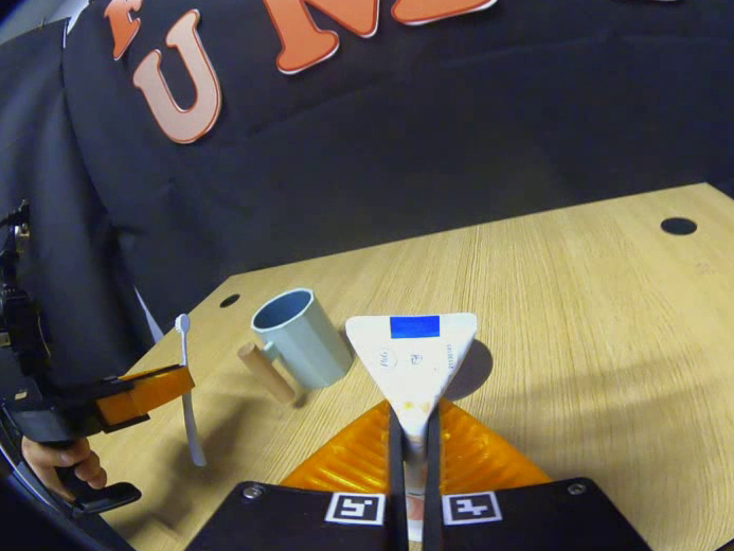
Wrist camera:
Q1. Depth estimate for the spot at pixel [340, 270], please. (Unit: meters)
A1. Depth: 0.620 meters.

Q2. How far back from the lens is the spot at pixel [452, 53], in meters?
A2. Roughly 0.375 meters from the viewpoint.

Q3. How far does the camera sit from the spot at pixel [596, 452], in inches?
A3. Estimated at 5.8 inches.

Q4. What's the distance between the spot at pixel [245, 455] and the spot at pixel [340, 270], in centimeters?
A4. Estimated: 41.3 centimeters.

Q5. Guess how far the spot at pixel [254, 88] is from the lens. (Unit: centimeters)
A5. 51.5 centimeters, roughly.

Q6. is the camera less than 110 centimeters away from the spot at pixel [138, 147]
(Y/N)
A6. Y.

